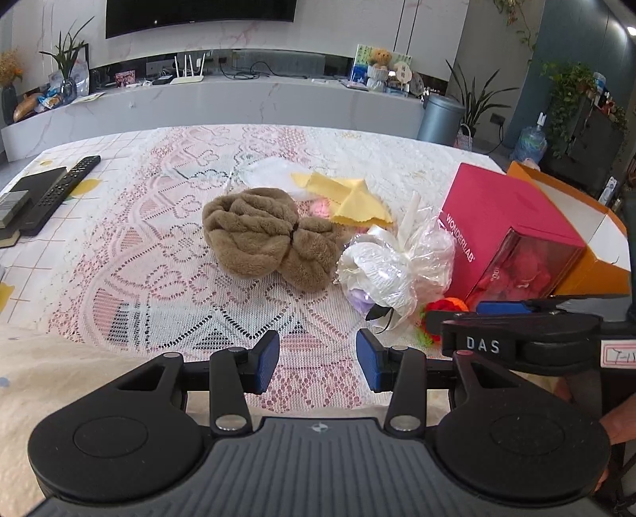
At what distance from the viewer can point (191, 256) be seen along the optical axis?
0.296 m

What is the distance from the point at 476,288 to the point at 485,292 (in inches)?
0.40

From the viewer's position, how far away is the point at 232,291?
0.272 metres

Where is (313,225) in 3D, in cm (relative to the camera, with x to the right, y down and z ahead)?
(-0.4, -4.2, 28.0)

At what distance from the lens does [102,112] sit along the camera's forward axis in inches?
53.40

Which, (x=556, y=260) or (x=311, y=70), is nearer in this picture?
(x=556, y=260)

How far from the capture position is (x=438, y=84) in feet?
5.932

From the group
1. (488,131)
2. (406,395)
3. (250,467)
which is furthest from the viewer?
(488,131)

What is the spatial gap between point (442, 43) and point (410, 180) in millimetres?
1983

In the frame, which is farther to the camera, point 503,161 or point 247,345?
point 503,161

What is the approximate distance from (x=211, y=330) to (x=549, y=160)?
3.268 meters

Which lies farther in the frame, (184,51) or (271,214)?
(184,51)

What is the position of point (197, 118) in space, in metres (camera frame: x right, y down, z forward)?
(-0.741, -0.937, 1.569)

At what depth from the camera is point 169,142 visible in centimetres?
49.2

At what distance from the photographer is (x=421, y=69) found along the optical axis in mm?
1725

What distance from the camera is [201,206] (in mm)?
359

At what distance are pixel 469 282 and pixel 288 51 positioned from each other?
199.4 centimetres

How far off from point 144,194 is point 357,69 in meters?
1.892

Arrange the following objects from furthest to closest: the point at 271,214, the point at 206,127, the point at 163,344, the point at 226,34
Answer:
the point at 226,34, the point at 206,127, the point at 271,214, the point at 163,344

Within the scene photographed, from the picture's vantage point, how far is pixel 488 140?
2223mm

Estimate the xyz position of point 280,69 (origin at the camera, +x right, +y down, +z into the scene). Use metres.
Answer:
(-0.246, -1.352, 1.673)

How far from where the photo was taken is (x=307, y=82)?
1579mm

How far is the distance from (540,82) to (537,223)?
291.7cm
